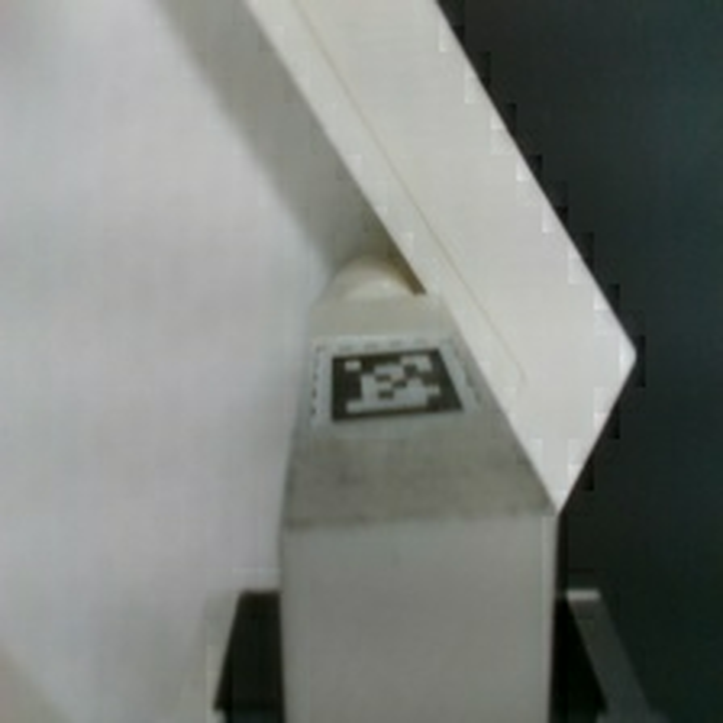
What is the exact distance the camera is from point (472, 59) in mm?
141

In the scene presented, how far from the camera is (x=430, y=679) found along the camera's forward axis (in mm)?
62

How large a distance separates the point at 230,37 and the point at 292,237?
1.27 inches

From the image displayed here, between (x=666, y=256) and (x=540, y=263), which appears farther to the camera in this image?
(x=666, y=256)

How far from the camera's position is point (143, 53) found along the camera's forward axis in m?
0.130

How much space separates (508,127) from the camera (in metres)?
0.144

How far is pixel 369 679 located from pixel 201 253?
0.096 meters

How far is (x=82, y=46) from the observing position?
0.422 feet

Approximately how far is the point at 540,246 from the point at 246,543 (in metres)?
0.094

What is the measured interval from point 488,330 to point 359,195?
0.136ft

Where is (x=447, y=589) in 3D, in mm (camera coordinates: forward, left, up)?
(61, -10, -16)

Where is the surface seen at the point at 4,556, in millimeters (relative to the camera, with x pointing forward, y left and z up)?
(145, 103, -32)

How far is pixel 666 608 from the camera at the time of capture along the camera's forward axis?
16.7cm

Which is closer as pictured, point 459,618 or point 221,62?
point 459,618

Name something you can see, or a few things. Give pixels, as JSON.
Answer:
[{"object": "leg", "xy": [405, 485]}]

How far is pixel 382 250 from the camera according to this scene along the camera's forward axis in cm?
14.0

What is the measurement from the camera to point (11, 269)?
134mm

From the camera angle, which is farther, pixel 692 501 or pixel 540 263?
pixel 692 501
